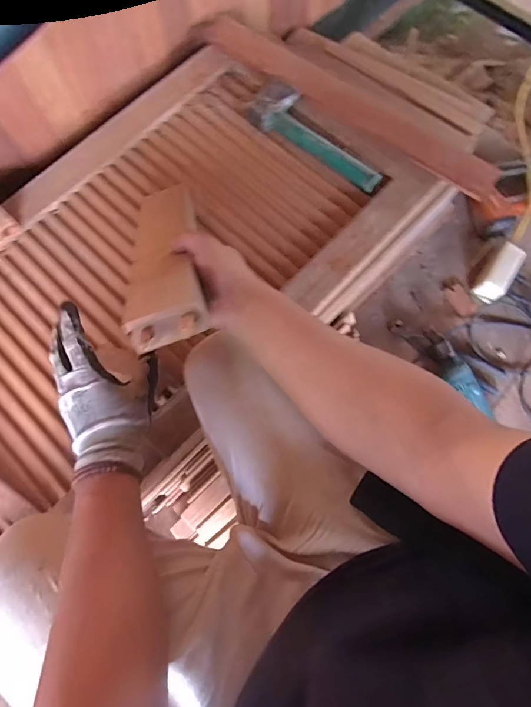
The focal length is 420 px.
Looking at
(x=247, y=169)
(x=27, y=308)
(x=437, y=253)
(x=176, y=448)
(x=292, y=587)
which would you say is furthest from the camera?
(x=437, y=253)

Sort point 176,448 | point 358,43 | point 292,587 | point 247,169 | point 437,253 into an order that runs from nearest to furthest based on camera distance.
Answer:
1. point 292,587
2. point 176,448
3. point 247,169
4. point 437,253
5. point 358,43

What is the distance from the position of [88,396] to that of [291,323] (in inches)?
8.05

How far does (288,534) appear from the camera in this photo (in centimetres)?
41.6

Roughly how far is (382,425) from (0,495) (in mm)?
513

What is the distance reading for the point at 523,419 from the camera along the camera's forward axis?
0.743 metres

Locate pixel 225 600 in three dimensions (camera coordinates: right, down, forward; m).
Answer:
(-0.036, 0.226, 0.388)

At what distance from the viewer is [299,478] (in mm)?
412

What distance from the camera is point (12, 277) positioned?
2.186 ft

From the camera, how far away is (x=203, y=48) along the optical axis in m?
0.786

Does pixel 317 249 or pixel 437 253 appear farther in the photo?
pixel 437 253

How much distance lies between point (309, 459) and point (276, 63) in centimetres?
70.9

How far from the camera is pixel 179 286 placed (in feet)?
1.367

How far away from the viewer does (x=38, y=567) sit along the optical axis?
380mm

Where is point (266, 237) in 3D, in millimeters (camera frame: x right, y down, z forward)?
(2, -182, 666)

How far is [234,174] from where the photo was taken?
0.719 m

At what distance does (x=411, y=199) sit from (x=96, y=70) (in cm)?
57.7

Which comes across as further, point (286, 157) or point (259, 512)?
point (286, 157)

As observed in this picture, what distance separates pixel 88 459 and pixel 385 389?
10.71 inches

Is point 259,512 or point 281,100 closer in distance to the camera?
point 259,512

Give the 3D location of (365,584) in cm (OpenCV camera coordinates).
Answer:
(7.7, 17.9, 32.8)

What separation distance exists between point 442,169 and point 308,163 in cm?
21.7

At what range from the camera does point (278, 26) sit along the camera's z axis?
93.3 centimetres
